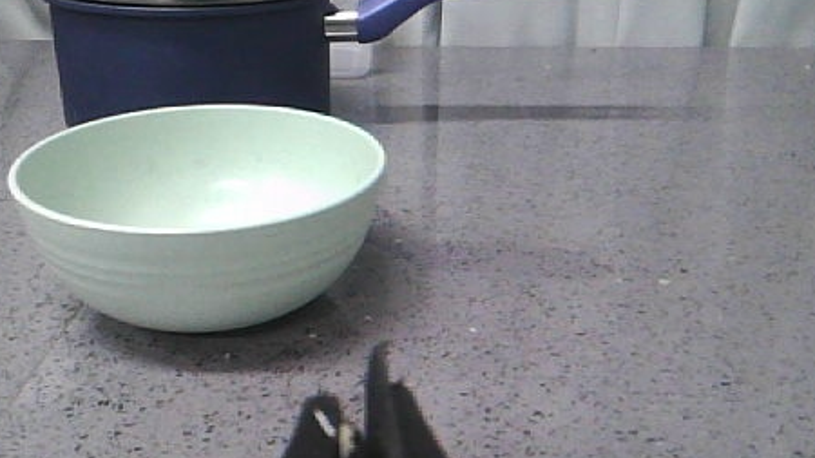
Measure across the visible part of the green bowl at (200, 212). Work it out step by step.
Actual size ≈ 11.5 cm
Opposite edges: (24, 219), (372, 219)
Size in pixels = 372 − 24 = 348 px
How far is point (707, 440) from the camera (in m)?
0.264
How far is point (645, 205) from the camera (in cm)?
43.0
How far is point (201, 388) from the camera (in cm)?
29.0
